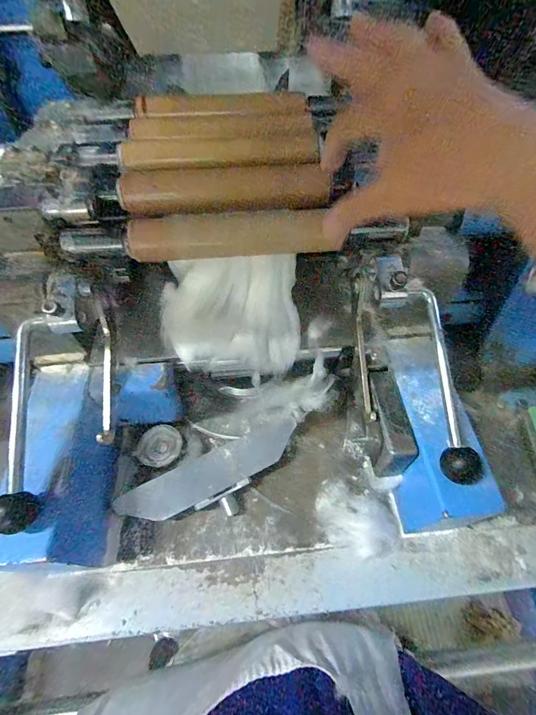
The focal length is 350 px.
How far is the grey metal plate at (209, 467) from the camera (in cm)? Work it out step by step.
Opposite edges: (117, 514), (297, 423)
Real span ≈ 20.3 cm
Apparent span = √((297 - 117)² + (514 - 423)²) = 202 px
Depth = focal length × real span / apparent span = 350 × 20.3 / 202 = 35.2 cm
